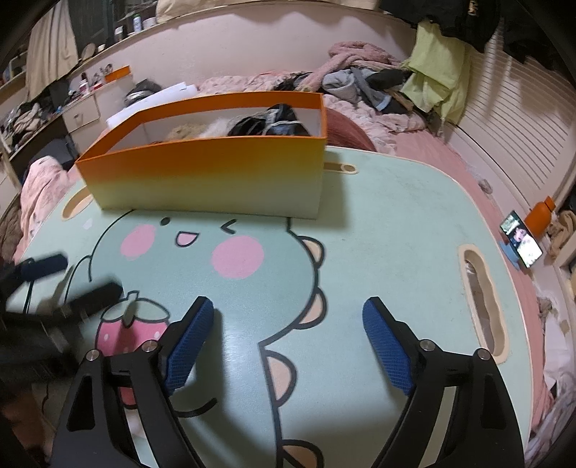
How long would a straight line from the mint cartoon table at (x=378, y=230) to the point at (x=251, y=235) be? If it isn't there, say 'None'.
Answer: 9.9 centimetres
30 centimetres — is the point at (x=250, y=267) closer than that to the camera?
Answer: yes
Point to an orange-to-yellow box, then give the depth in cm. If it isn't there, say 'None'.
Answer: (x=208, y=176), 14.9 centimetres
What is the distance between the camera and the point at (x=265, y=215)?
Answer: 17.7 centimetres
